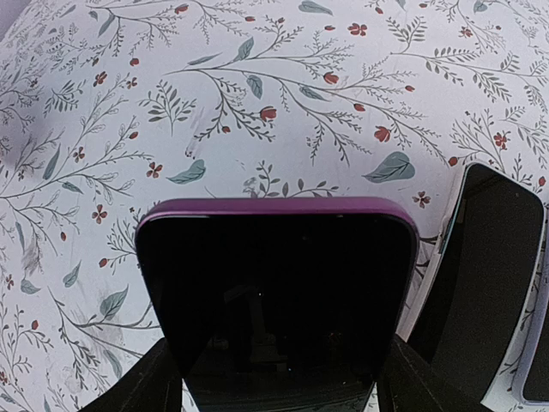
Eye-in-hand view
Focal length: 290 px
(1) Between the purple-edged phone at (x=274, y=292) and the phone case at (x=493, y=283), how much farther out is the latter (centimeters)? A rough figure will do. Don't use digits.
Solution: Six centimetres
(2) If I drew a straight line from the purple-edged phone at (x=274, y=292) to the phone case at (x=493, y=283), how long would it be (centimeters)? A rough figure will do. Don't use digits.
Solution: Fifteen centimetres
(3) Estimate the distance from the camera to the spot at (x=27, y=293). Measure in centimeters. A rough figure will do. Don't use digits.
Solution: Eighteen centimetres
